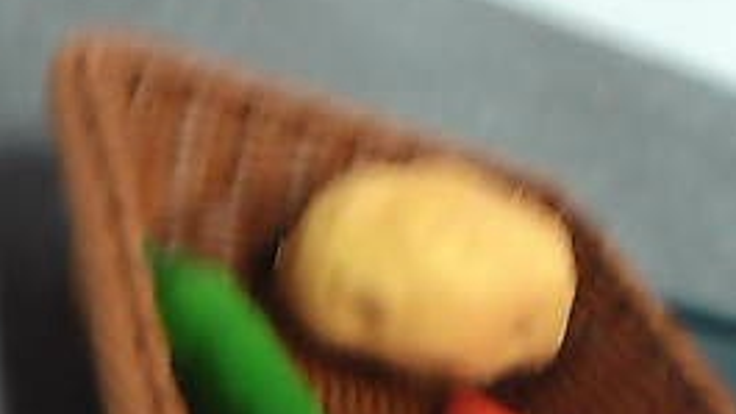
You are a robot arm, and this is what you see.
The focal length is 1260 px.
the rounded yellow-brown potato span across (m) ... 0.09
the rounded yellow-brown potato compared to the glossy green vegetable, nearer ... glossy green vegetable
